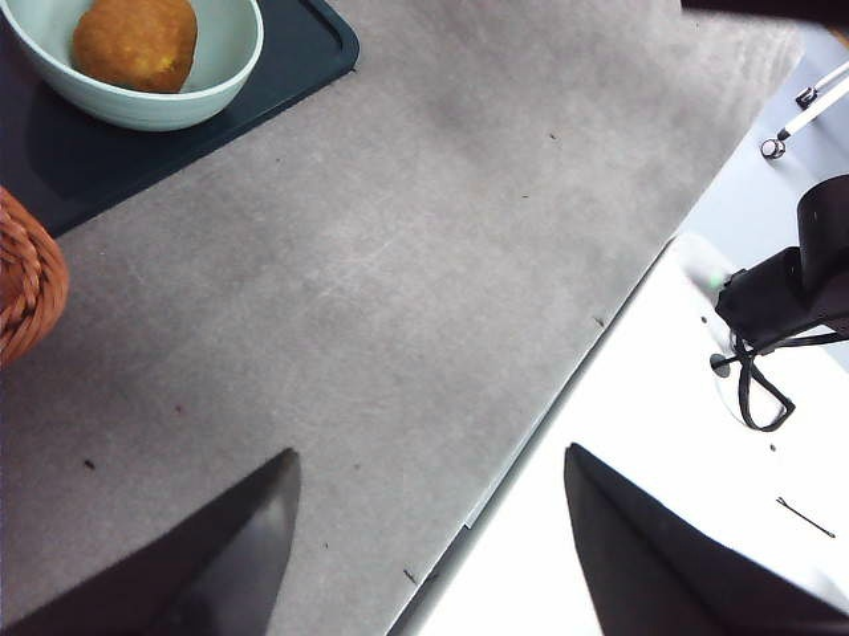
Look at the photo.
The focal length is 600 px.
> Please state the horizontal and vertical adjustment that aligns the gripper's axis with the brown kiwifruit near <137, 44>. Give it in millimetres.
150 mm to the left, then 94 mm up
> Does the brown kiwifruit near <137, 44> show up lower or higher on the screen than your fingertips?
Higher
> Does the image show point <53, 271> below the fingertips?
No
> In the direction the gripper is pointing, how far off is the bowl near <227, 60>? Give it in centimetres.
Around 27 cm
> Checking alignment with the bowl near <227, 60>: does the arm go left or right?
Left
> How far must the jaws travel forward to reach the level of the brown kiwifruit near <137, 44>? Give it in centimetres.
Around 23 cm
